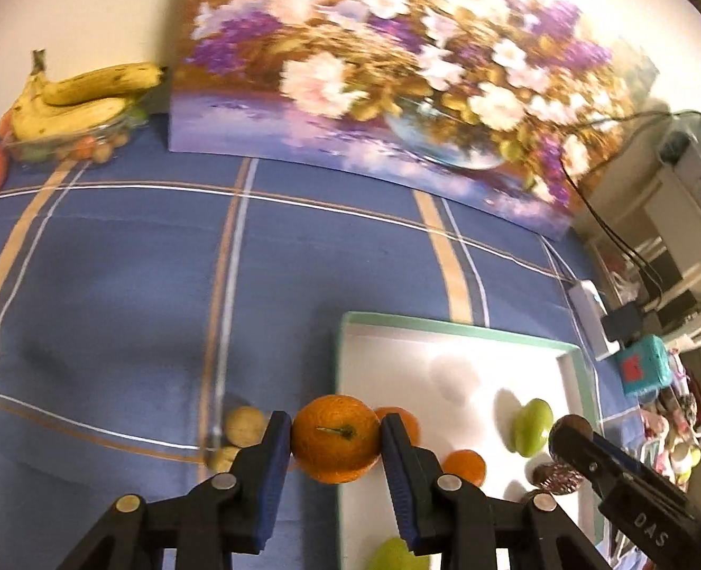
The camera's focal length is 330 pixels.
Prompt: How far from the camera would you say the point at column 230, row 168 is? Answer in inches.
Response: It's 12.1 inches away.

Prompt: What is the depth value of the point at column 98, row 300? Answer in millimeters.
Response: It's roughly 189 millimeters from the lens.

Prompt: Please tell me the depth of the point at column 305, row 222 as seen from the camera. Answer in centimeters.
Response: 29.2 centimeters from the camera.

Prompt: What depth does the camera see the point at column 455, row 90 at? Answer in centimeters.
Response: Around 29.9 centimeters.

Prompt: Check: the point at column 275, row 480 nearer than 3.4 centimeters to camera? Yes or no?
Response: No.

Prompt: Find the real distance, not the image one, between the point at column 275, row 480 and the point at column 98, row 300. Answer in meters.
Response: 0.207 meters or so.

